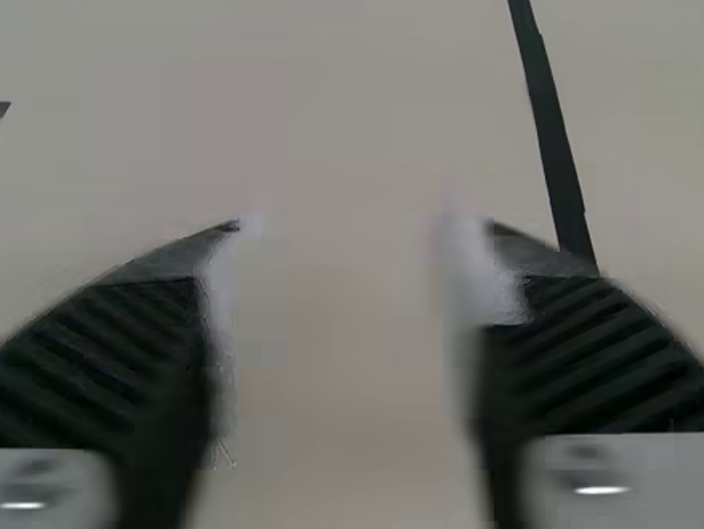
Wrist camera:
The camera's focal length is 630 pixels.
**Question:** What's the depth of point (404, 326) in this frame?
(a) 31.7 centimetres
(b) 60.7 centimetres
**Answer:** a

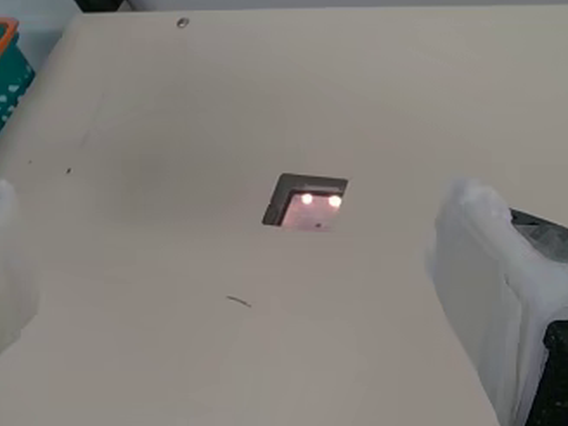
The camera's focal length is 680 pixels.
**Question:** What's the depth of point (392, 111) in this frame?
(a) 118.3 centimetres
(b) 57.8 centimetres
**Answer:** b

